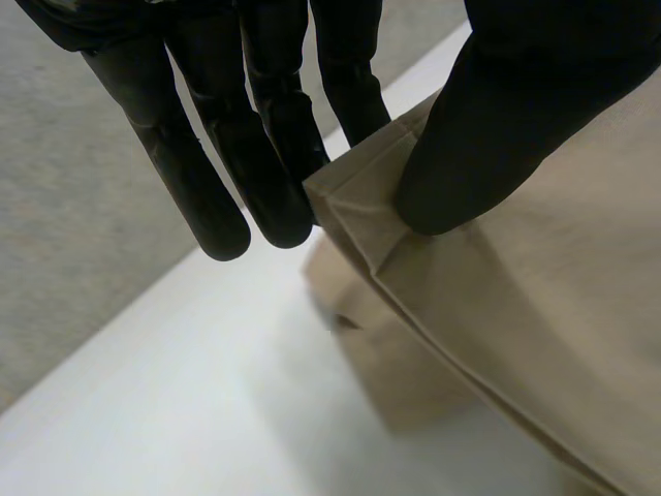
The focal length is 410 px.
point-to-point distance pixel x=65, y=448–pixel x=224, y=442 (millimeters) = 226
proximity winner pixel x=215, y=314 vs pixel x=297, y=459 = pixel x=297, y=459
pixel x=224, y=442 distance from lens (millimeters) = 293
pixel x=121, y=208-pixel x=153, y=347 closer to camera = pixel x=153, y=347
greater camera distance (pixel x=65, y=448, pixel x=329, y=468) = pixel x=65, y=448
